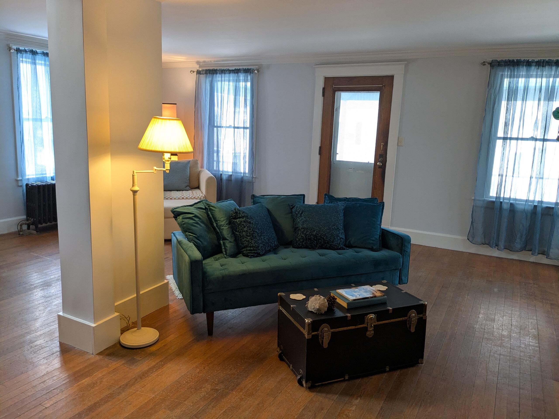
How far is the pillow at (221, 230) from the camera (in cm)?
308.0
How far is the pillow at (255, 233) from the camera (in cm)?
313.0
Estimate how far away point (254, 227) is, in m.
3.055
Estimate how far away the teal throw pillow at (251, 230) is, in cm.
313.0
